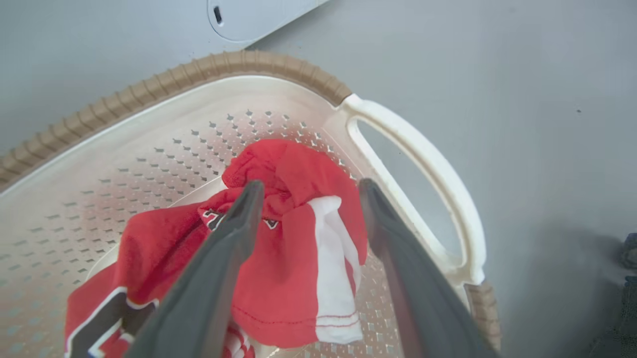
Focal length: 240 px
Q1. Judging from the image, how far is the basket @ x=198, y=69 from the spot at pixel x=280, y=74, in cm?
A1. roughly 4.4 centimeters

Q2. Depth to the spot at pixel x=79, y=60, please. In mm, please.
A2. roughly 152 millimeters

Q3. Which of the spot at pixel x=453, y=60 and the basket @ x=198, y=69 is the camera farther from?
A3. the spot at pixel x=453, y=60

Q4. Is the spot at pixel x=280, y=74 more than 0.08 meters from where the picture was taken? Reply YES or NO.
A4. YES

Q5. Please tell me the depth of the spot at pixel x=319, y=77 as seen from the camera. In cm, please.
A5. roughly 14.1 centimeters

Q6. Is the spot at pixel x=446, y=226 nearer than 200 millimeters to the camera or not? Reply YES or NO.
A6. NO

